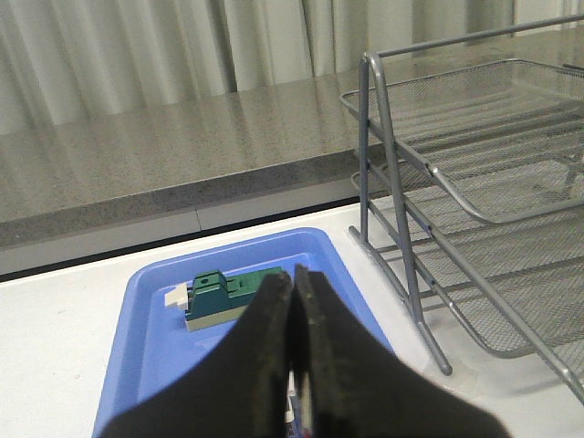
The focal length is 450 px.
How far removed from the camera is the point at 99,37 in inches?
42.81

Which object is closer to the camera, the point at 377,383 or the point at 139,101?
the point at 377,383

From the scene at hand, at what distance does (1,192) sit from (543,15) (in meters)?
1.352

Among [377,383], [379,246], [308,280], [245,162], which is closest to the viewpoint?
[377,383]

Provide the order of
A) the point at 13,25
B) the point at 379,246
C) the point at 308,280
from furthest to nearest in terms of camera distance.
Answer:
the point at 13,25, the point at 379,246, the point at 308,280

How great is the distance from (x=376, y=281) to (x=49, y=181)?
57.8cm

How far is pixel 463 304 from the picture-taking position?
0.471 m

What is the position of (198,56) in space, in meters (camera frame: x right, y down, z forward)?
(-0.243, -0.368, 1.160)

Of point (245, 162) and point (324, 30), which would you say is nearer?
point (245, 162)

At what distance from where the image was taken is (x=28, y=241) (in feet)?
2.171

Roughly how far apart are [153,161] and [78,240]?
183 millimetres

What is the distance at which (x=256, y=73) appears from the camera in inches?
47.14

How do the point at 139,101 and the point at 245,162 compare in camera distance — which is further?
the point at 139,101

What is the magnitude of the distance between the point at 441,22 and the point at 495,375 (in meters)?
1.066

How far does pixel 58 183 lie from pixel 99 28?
20.13 inches

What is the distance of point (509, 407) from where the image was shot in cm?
37.5

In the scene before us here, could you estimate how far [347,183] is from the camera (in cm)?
72.6

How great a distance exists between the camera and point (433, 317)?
47.9cm

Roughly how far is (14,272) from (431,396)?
0.762 metres

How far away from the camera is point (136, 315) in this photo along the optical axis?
0.523m

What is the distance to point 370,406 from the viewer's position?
2.50 inches

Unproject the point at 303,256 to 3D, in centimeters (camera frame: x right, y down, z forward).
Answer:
(1.5, 7.9, 61.1)

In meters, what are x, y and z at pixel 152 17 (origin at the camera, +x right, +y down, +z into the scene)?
(-0.336, -0.435, 1.085)
